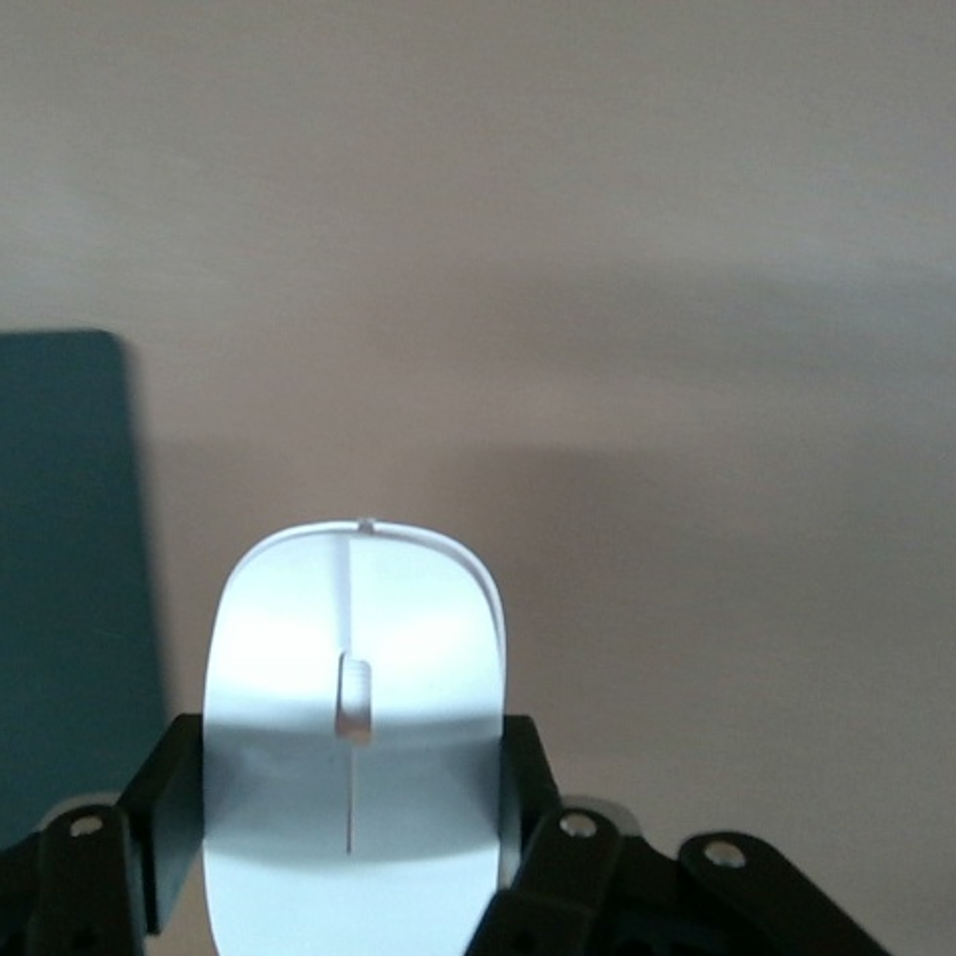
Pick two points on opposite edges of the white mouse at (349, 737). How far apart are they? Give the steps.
Actual span ≈ 5.5 cm
Edges: (204, 737), (498, 737)
Span in pixels = 498 − 204 = 294 px
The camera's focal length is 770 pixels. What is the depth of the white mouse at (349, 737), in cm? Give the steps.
Depth = focal length × actual span ÷ span in pixels = 770 × 5.5 ÷ 294 = 14.4 cm
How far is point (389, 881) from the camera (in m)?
0.149
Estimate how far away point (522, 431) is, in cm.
25.8
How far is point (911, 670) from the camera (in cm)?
28.0
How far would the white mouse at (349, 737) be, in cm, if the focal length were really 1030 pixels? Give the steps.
Depth = focal length × actual span ÷ span in pixels = 1030 × 5.5 ÷ 294 = 19.3 cm
